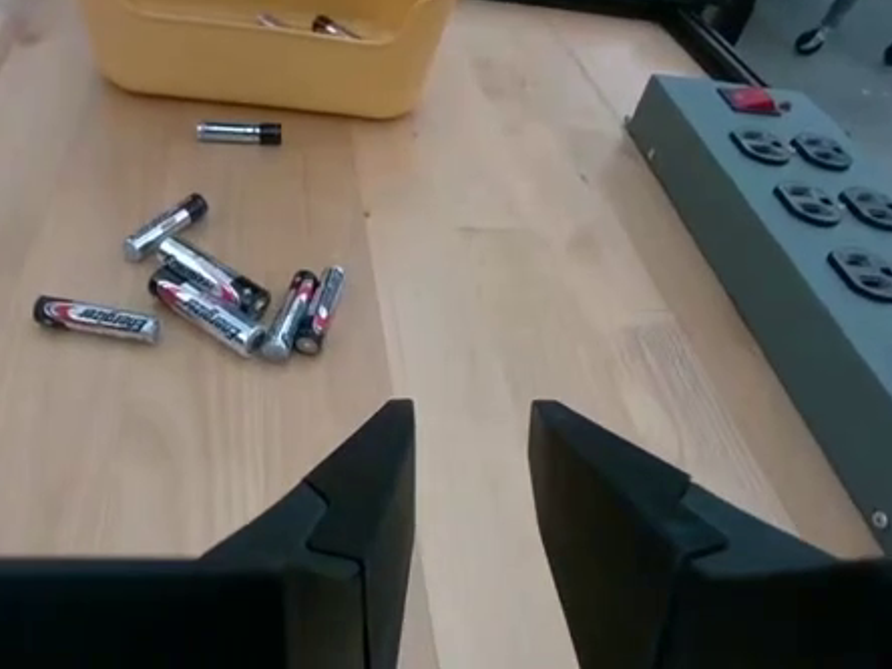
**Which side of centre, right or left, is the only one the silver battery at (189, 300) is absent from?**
Right.

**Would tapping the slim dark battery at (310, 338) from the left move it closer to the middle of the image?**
Yes.

